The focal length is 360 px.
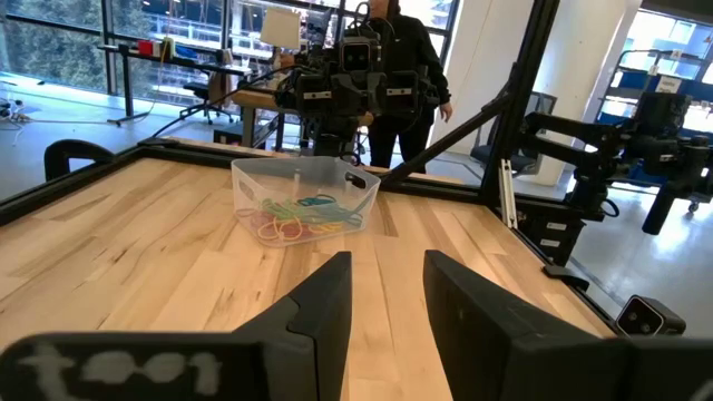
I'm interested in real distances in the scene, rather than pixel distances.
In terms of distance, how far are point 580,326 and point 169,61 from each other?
13.243ft

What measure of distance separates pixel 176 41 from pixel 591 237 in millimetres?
4457

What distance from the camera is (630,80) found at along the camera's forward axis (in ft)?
11.007

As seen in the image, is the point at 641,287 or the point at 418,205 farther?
the point at 641,287

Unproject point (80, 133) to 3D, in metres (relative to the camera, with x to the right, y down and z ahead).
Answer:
(-2.488, -0.636, 3.187)

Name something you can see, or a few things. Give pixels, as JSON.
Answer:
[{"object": "bin", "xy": [301, 205]}]

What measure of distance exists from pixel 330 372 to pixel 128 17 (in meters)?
4.929

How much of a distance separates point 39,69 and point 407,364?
5.373 m

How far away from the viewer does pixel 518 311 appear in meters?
0.068

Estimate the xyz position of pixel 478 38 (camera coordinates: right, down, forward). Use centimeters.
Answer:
(120.0, -167.0, 361.0)

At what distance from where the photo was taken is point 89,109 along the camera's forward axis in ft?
12.666

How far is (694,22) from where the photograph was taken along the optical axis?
3464 mm

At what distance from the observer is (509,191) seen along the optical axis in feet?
2.416

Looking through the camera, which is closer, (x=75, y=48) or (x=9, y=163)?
(x=9, y=163)

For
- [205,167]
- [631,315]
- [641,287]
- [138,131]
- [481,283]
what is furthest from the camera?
[138,131]

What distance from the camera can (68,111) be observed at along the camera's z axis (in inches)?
145.92

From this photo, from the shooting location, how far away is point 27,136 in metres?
2.900

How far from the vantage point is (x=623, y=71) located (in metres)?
3.364
